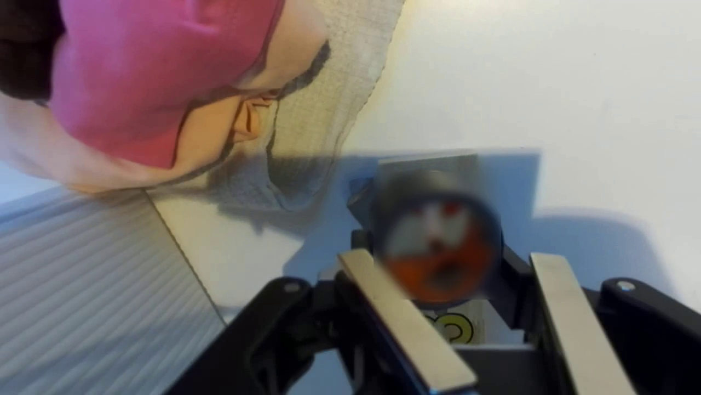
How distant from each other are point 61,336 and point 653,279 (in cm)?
30.4

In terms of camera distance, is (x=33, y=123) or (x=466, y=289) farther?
(x=33, y=123)

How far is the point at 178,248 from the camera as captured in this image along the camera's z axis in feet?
0.880

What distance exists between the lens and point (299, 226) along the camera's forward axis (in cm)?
25.4

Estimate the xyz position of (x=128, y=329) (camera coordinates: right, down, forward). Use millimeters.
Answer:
(-116, 67, 208)

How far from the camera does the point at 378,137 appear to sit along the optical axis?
0.744ft

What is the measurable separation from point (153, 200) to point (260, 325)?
200 mm

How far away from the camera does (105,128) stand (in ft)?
0.586

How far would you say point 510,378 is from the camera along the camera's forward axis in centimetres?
8.4

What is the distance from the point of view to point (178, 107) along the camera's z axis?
0.617 feet

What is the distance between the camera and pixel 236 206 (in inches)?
9.53

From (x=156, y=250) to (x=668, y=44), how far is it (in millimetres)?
295

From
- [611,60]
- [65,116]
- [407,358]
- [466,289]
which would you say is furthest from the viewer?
[611,60]

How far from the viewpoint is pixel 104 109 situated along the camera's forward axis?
17.0 centimetres

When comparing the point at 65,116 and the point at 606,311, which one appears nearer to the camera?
the point at 606,311

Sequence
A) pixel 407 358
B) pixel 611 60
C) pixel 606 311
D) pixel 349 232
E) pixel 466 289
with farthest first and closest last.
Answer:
pixel 349 232 → pixel 611 60 → pixel 466 289 → pixel 606 311 → pixel 407 358

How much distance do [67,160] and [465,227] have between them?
19.4 centimetres

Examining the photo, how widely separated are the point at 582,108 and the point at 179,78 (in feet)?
0.631

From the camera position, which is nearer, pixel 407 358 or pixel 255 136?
pixel 407 358

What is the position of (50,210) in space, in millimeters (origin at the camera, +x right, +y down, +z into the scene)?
(-144, 5, 193)

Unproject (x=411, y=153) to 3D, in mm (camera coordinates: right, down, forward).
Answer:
(33, -26, 227)

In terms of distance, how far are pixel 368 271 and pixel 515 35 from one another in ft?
0.488

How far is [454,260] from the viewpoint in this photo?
0.149 m
